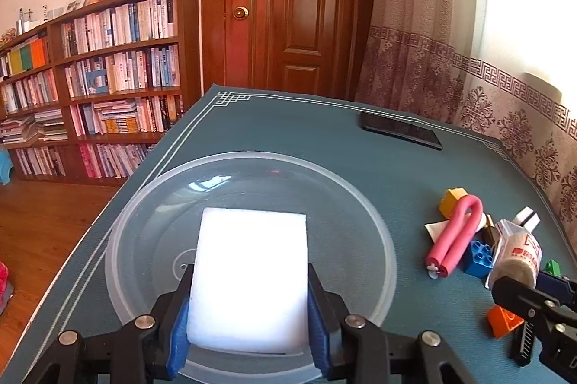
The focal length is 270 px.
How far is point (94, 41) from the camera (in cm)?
101.0
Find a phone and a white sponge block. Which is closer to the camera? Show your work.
Phone: pixel (375, 123), depth ≈ 42.9 cm
White sponge block: pixel (248, 300), depth ≈ 9.3 cm
Compare the depths: 9.3 < 42.9
Closer to the camera: white sponge block
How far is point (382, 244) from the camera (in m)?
0.189
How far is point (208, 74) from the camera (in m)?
1.250
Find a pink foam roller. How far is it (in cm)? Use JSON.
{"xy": [452, 244], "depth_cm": 20.4}
